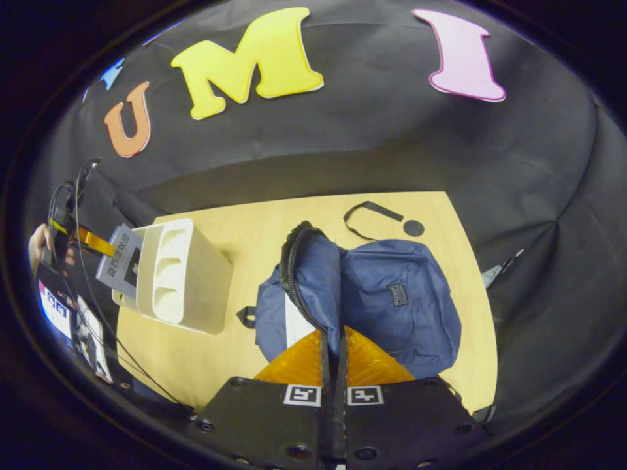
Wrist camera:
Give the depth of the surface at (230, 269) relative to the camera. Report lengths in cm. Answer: That's 53.4 centimeters.
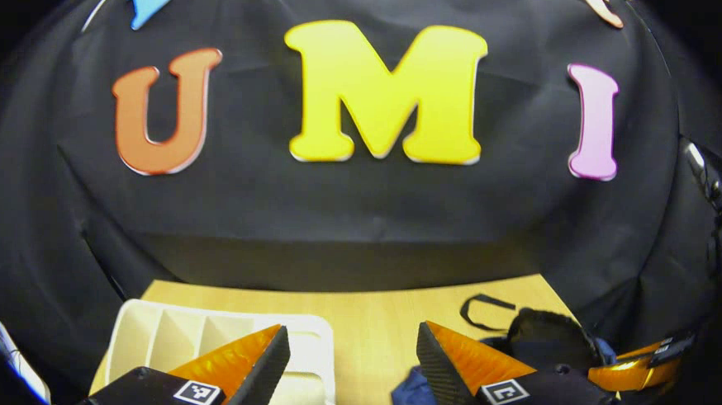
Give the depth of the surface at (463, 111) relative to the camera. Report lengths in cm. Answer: That's 40.7 centimeters.
